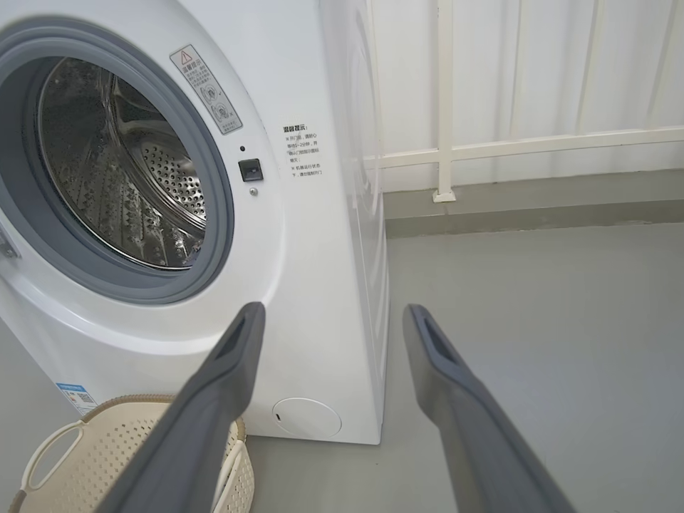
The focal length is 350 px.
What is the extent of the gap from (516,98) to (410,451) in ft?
3.319

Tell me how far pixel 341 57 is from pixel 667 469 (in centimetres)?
65.5

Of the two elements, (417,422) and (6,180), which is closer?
(6,180)

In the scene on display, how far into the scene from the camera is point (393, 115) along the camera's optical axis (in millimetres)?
1098

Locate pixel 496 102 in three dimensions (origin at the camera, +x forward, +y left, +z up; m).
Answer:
(1.069, -0.470, 0.464)

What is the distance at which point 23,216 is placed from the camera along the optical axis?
426 mm

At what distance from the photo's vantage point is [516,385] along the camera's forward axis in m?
0.616

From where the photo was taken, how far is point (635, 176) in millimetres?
1139

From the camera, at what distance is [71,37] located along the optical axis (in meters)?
0.303

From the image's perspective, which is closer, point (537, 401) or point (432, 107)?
point (537, 401)

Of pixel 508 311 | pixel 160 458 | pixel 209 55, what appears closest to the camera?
pixel 160 458

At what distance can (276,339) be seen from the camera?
439 millimetres

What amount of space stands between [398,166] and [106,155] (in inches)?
31.63

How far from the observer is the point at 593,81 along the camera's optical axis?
3.352 feet

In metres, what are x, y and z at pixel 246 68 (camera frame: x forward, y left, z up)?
(0.285, 0.079, 0.157)

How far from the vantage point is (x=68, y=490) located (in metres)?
0.464

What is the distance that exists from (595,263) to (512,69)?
0.593 meters

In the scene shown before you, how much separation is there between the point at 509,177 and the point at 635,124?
0.374 m

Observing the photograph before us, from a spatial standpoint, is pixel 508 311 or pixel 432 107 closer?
pixel 508 311

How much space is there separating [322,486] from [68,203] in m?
0.574

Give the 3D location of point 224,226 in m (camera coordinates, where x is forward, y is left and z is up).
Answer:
(0.387, 0.132, 0.033)

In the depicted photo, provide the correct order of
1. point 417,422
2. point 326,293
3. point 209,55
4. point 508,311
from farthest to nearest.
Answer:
point 508,311, point 417,422, point 326,293, point 209,55

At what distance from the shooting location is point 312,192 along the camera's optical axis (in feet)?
1.096
